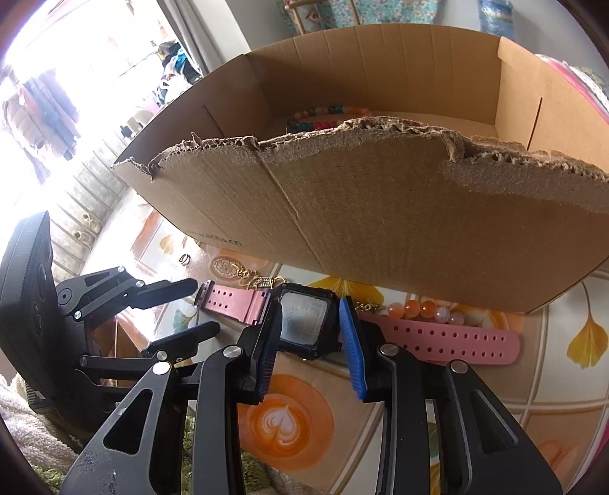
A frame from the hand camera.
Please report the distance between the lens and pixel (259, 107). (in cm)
~26 cm.
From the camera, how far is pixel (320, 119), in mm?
~263 mm.
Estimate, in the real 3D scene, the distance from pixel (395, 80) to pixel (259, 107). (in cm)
~17 cm.
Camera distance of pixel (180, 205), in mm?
~150 mm.
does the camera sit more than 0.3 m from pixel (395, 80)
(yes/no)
No.
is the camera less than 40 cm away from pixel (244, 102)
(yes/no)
Yes.
